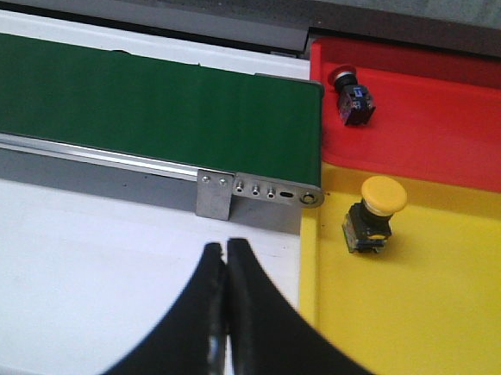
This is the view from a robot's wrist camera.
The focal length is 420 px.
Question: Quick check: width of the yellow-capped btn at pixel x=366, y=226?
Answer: 3.7 cm.

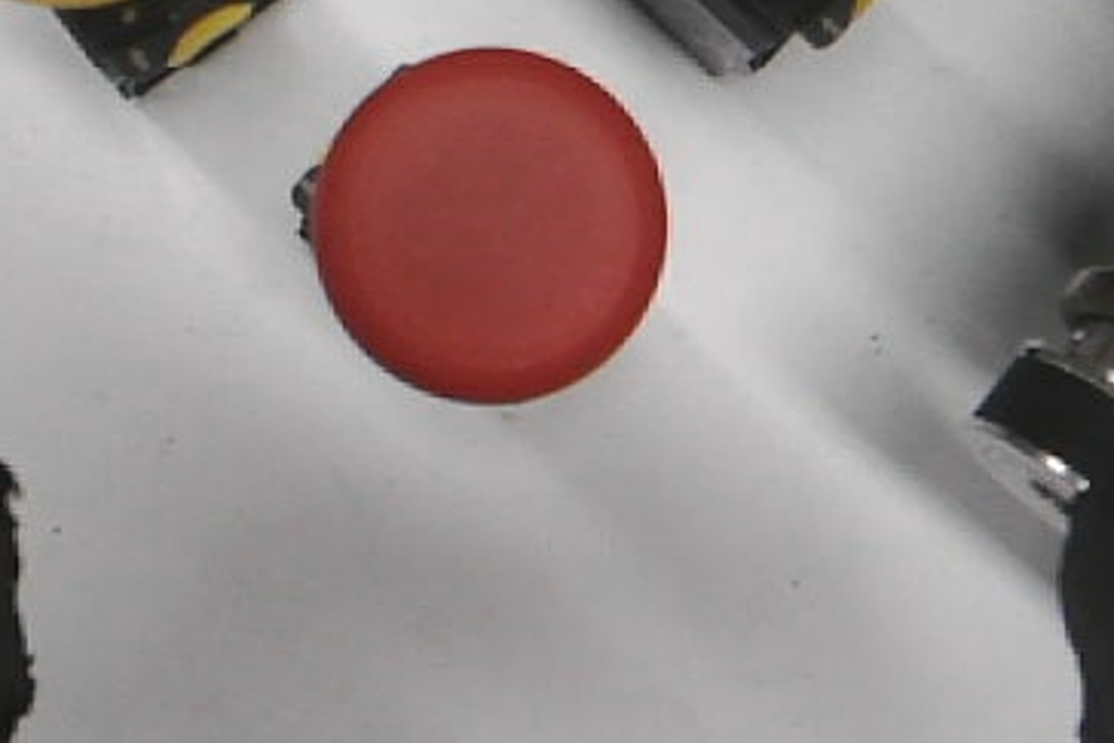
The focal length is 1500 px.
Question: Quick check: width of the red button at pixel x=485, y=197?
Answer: 3.7 cm.

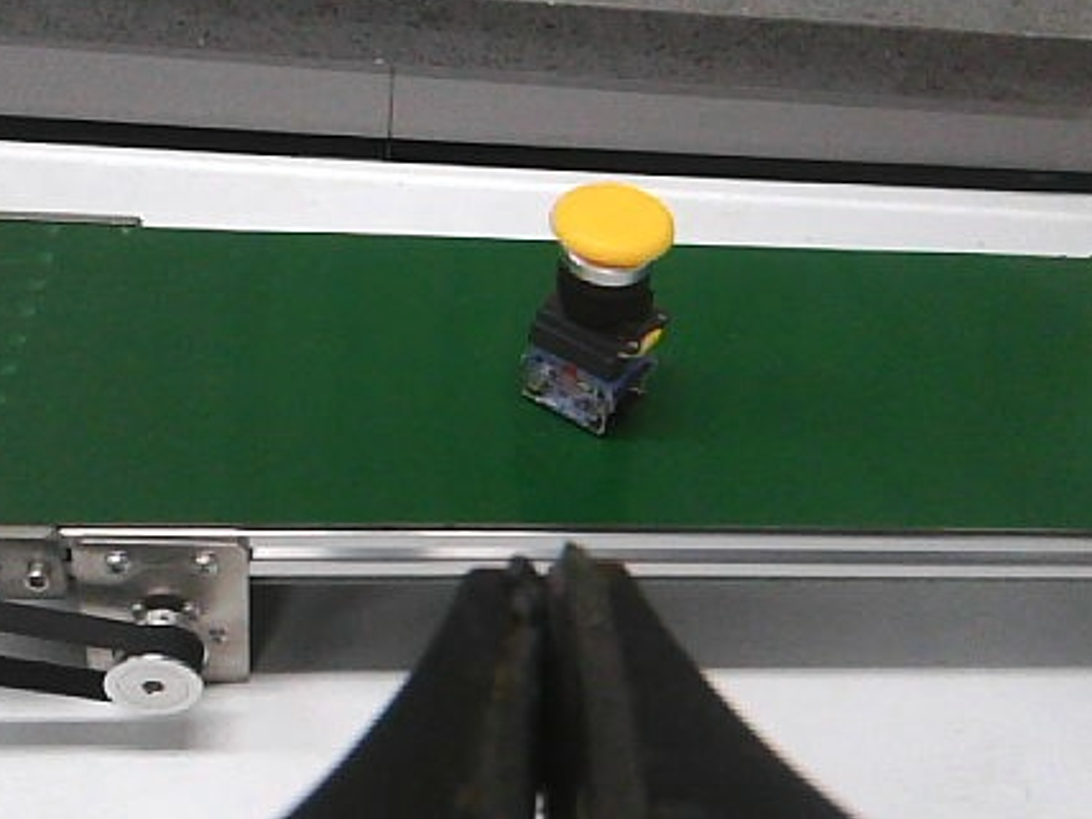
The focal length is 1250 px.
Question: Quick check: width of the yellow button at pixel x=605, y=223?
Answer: 3.6 cm.

